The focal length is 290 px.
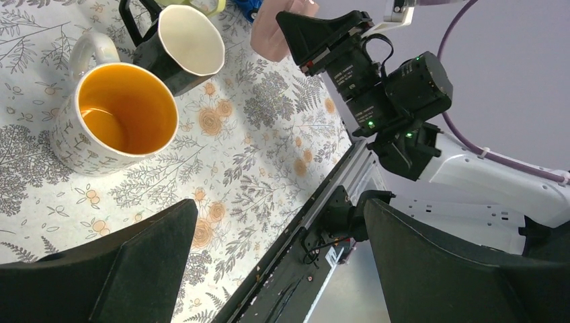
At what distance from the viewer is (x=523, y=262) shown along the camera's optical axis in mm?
63

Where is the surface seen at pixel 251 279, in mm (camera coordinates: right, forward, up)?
(-57, 464, -185)

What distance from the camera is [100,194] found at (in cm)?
32.9

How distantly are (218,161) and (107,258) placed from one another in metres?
0.39

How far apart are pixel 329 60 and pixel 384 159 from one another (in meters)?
0.15

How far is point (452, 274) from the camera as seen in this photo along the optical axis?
73mm

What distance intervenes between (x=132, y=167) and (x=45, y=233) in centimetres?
11.0

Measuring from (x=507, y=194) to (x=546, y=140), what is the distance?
1.234 feet

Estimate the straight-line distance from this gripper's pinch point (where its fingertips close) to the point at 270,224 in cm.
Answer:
37.5

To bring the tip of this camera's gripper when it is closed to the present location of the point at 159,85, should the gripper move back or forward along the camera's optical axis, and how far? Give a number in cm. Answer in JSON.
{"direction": "forward", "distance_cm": 13.1}

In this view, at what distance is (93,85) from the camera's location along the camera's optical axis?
0.870ft

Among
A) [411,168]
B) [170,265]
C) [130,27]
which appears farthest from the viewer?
[411,168]

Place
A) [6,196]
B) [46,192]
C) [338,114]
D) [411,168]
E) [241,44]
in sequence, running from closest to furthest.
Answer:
[6,196] → [46,192] → [411,168] → [241,44] → [338,114]

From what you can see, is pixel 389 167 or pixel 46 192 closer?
pixel 46 192

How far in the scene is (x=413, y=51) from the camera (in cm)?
65.9

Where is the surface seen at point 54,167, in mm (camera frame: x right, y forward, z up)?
(-245, 303, -3)

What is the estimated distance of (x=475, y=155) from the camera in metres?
0.39

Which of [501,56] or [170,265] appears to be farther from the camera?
[501,56]

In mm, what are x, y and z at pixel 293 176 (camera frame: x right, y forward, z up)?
(14, 581, -24)

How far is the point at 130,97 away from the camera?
0.30 metres

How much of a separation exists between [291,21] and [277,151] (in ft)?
0.79

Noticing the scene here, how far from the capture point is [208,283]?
1.332 feet

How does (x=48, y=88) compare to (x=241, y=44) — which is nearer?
(x=48, y=88)

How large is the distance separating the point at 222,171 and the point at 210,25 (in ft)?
0.69

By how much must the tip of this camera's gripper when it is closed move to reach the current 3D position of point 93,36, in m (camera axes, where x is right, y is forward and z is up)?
(-0.172, 0.109, 0.134)

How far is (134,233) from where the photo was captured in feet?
0.31

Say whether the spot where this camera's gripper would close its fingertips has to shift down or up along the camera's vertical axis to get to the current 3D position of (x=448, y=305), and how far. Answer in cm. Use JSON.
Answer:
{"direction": "down", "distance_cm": 1.8}
